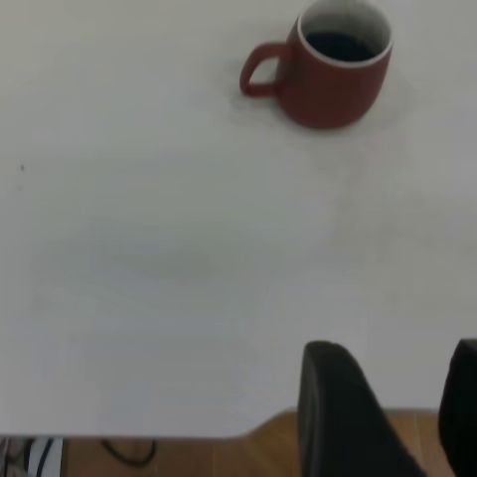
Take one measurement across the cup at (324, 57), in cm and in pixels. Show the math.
Actual size ≈ 9.4 cm
Opposite edges: (288, 38), (380, 88)
Apparent size = √((380 − 288)² + (88 − 38)²) = 105 px
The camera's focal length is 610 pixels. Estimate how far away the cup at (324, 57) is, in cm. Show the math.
Distance from the camera = focal length × actual size ÷ apparent size = 610 × 9.4 ÷ 105 = 54.6 cm
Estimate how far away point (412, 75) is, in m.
0.596
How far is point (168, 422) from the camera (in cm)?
45.4
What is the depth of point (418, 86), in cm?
58.9
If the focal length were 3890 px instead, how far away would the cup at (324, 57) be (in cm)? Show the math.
Distance from the camera = focal length × actual size ÷ apparent size = 3890 × 9.4 ÷ 105 = 348.2 cm
